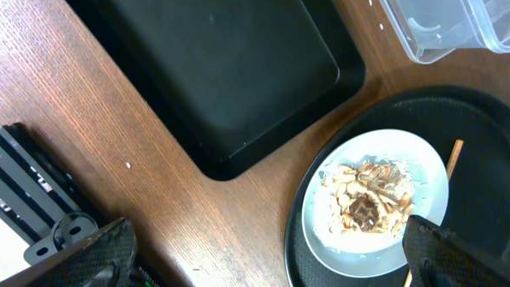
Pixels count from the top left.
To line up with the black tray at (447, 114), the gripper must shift right.
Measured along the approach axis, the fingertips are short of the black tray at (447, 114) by 246 millimetres.
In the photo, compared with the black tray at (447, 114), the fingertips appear lower.
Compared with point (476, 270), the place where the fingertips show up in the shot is higher.
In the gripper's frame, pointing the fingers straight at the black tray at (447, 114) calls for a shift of 215 millimetres to the right and 56 millimetres down.
